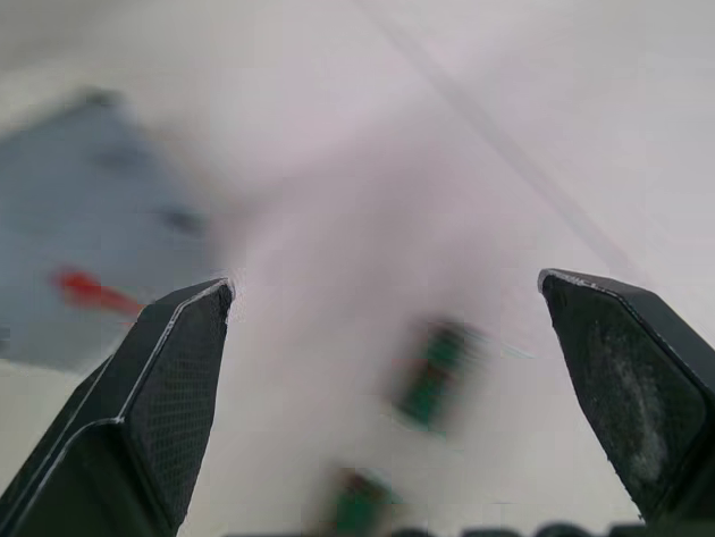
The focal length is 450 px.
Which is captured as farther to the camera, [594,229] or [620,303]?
[594,229]

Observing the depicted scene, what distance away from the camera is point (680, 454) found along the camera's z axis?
0.200 feet

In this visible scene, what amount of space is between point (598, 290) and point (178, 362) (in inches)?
2.90

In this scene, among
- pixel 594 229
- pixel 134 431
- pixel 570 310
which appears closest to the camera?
pixel 134 431

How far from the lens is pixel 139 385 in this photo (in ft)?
0.198

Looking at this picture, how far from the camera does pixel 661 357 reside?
0.064 metres

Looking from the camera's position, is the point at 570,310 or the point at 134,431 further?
the point at 570,310

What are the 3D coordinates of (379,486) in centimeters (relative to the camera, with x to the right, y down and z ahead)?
(0.8, 7.6, 15.6)

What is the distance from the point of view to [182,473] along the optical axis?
2.77 inches

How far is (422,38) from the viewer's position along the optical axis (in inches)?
10.42

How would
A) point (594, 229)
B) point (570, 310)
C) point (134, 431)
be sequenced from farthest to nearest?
point (594, 229)
point (570, 310)
point (134, 431)

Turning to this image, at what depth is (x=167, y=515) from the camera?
0.215 feet

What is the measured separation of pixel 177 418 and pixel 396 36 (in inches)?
10.18

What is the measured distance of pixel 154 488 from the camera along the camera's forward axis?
6.2 cm

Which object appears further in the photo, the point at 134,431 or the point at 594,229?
the point at 594,229

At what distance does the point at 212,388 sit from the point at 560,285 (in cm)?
7.5

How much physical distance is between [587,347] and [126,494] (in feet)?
0.260

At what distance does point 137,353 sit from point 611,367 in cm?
7.6

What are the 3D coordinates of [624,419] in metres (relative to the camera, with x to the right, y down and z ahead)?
(0.043, 0.024, 0.071)

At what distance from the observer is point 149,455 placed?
0.200ft

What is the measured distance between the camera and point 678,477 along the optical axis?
0.202 feet

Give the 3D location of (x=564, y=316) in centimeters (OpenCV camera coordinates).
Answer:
(4.3, 1.0, 9.2)

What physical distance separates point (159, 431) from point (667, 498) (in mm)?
74
